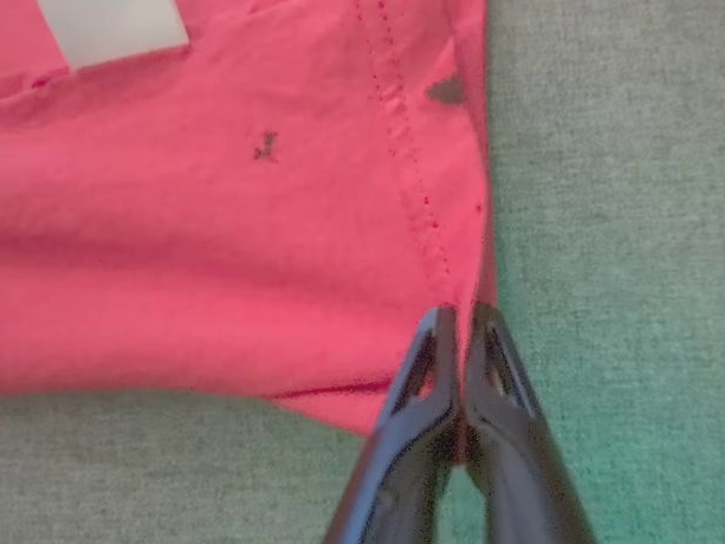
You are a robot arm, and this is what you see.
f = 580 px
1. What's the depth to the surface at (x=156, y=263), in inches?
5.4 in
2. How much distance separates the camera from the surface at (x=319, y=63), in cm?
13.2 cm
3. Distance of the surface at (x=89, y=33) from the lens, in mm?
142 mm
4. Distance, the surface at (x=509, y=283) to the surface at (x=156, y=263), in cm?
7.8 cm
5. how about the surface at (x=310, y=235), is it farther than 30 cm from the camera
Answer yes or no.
No
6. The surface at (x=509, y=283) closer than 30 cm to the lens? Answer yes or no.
Yes
